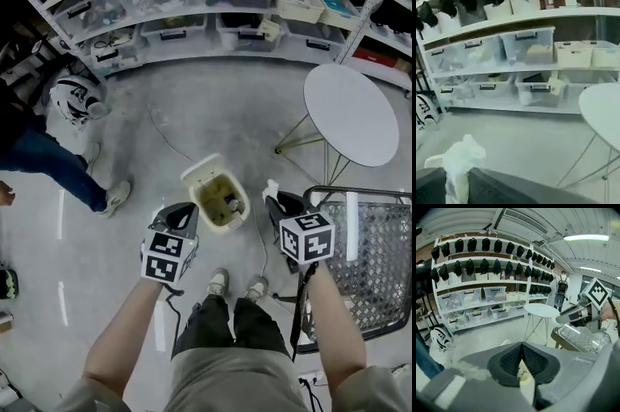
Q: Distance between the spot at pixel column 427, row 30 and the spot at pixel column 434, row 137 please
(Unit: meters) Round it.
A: 1.2 metres
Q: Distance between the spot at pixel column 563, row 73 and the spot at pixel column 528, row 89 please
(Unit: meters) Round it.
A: 0.4 metres
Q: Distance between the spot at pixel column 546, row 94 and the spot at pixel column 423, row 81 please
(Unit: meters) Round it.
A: 2.1 metres
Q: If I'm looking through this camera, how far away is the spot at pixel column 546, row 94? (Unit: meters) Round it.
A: 1.3 metres
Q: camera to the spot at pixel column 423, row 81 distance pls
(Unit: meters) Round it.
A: 2.0 metres
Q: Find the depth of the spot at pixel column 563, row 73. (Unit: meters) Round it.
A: 1.3 metres
